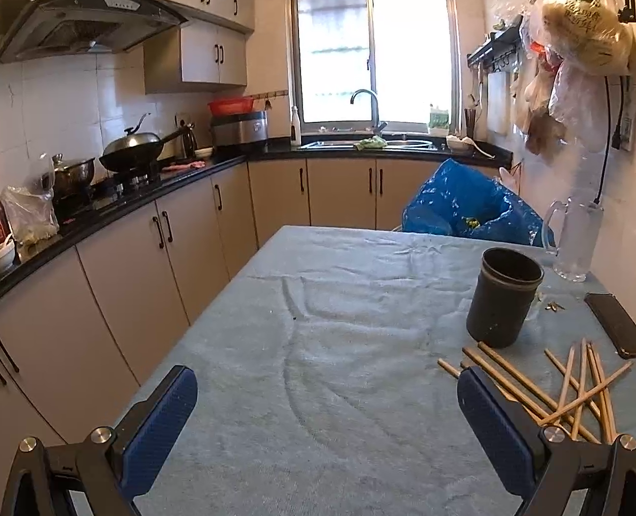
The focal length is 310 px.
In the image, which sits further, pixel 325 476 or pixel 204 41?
pixel 204 41

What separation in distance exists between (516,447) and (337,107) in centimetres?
224.6

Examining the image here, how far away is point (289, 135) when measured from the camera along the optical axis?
202.6 cm

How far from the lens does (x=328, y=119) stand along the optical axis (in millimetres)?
2051

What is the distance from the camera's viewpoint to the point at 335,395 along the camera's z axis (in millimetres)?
275

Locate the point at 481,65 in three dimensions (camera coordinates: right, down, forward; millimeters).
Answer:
(915, -1131, 1323)

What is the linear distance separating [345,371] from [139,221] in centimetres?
94.4

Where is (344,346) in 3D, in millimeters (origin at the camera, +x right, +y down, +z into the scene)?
(30, 101, 339)

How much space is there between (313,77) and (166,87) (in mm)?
1049

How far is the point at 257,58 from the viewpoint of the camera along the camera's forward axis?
1832mm

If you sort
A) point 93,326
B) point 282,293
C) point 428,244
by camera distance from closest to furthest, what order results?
1. point 282,293
2. point 428,244
3. point 93,326

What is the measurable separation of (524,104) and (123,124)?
1840 millimetres

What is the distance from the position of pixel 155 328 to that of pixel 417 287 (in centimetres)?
100.8

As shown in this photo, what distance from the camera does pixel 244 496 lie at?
0.592ft

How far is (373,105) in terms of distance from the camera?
6.054ft

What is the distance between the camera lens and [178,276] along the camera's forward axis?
1179mm

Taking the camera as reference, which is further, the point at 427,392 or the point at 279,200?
the point at 279,200

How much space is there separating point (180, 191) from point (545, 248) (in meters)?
1.23

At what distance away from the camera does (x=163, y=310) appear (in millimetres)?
1093

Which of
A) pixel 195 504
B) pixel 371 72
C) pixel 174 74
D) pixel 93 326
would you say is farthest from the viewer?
pixel 371 72

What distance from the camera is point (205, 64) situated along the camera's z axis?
1.45 meters

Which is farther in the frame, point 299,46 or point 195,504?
point 299,46

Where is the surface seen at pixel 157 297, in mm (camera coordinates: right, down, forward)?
(-615, 142, 1057)
